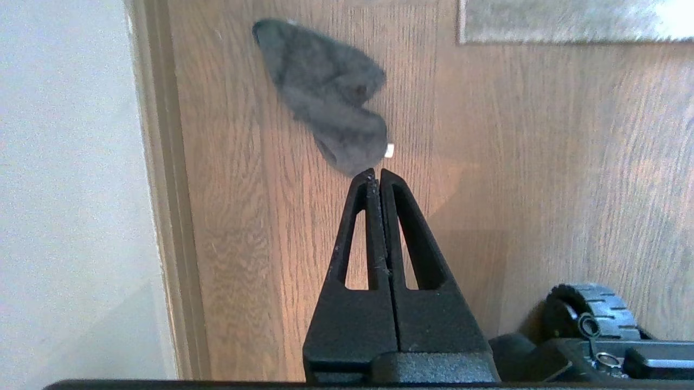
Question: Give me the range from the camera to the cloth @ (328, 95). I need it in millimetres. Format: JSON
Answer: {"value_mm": 478}

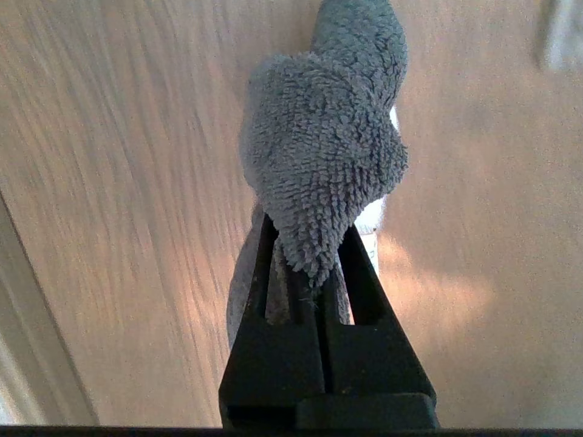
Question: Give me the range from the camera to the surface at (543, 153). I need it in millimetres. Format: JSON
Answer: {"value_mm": 287}

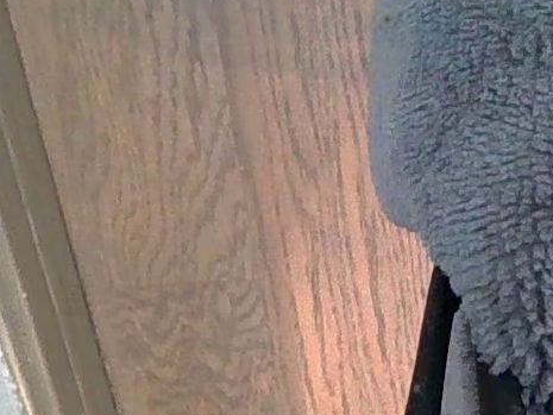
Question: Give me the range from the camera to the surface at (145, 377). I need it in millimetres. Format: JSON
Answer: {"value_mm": 544}

